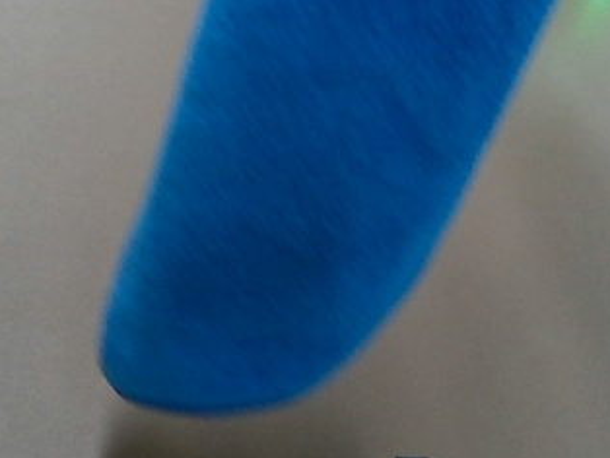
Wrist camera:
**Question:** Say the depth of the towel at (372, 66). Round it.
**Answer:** about 8 inches

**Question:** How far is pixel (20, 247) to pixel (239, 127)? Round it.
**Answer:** about 8 inches

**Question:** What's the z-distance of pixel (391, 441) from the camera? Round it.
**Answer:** about 14 inches

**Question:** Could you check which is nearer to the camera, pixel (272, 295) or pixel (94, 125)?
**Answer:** pixel (272, 295)

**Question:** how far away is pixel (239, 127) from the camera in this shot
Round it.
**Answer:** about 8 inches

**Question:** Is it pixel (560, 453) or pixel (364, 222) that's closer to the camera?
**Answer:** pixel (364, 222)

